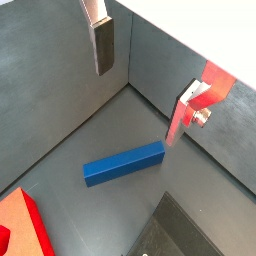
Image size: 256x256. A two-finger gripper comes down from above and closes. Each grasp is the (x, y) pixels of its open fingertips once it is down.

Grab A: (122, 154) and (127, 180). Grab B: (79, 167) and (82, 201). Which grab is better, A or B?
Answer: A

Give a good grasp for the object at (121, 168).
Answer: [[129, 145], [143, 182]]

